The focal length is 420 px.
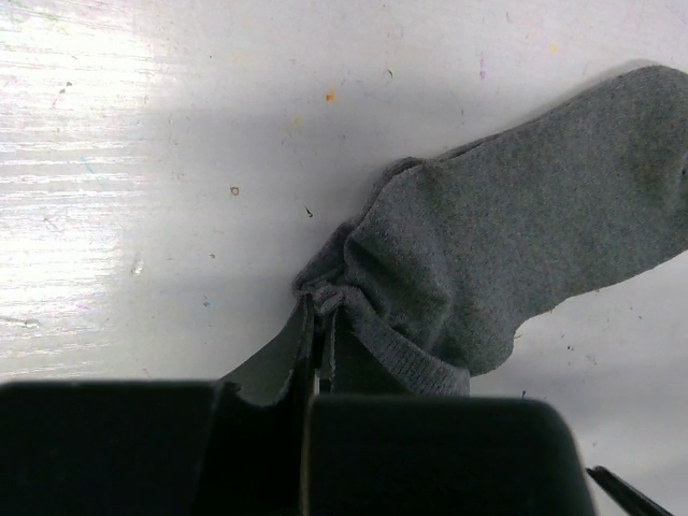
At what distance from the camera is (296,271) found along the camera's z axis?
15.2 centimetres

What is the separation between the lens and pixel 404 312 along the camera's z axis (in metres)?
0.162

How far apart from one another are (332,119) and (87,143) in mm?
74

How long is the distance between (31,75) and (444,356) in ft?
0.557

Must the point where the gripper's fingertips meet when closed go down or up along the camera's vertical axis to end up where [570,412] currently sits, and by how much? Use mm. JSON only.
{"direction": "down", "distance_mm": 65}

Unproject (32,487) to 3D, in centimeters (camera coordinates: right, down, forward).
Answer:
(-2.2, 1.6, 3.0)

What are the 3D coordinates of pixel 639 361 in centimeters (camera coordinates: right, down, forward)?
(16.6, 5.6, 23.3)

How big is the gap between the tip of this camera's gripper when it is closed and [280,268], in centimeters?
2.2

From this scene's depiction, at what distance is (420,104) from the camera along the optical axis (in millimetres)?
148

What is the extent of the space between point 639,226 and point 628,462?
164 millimetres

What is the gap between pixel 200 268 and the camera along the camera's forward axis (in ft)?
0.462

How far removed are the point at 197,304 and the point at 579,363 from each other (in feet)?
0.631

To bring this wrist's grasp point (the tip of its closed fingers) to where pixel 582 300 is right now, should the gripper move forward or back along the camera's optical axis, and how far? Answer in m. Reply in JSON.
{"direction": "forward", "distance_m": 0.054}

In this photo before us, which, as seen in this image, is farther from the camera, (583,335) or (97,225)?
(583,335)

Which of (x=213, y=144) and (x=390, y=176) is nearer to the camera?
(x=213, y=144)

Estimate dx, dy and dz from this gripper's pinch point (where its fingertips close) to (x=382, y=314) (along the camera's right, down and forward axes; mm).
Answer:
(21, 2, 8)

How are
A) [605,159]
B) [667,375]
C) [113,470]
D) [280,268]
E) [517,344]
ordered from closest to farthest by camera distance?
[113,470], [280,268], [605,159], [517,344], [667,375]

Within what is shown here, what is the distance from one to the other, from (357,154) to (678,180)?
14.6cm

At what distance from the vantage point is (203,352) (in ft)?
0.493

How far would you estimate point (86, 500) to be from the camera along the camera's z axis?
1.17 inches

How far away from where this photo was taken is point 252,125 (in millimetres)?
133

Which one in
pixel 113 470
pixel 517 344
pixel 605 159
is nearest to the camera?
pixel 113 470

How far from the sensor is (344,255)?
5.93 inches

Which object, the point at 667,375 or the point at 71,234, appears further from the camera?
the point at 667,375

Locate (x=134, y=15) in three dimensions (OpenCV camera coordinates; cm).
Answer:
(-5.7, -6.7, 11.4)

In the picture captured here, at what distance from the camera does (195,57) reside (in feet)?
0.400
